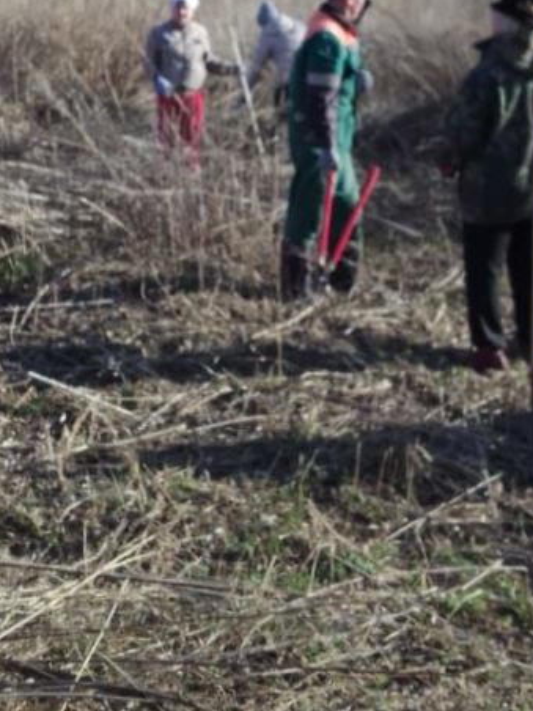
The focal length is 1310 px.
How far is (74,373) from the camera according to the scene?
5.81 meters

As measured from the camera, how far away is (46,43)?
12.3 meters

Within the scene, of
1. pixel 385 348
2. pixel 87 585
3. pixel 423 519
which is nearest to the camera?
pixel 87 585

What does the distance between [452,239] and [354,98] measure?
192 cm

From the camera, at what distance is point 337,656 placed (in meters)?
3.57

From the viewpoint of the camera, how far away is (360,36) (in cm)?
1354

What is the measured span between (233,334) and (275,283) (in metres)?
0.65

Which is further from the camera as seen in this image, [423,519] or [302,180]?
[302,180]

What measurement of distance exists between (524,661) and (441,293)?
3.50 m

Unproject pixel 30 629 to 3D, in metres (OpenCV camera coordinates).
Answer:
(-0.58, 0.67, 3.29)

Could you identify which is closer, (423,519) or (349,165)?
(423,519)

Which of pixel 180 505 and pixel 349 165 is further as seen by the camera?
pixel 349 165

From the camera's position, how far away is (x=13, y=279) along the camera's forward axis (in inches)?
276

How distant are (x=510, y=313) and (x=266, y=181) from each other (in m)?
1.56

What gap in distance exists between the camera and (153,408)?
217 inches

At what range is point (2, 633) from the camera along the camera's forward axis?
3137 millimetres

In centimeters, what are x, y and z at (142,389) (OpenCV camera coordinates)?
(-54, 14, 567)

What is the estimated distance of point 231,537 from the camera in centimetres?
448

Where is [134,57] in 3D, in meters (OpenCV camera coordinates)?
(-1.29, -2.90, 12.52)

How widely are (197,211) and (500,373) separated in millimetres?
1864

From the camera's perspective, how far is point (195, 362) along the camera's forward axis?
19.5ft

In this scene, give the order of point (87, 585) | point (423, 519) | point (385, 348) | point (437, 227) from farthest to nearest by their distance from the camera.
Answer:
point (437, 227) → point (385, 348) → point (423, 519) → point (87, 585)

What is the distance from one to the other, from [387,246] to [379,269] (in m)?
0.55
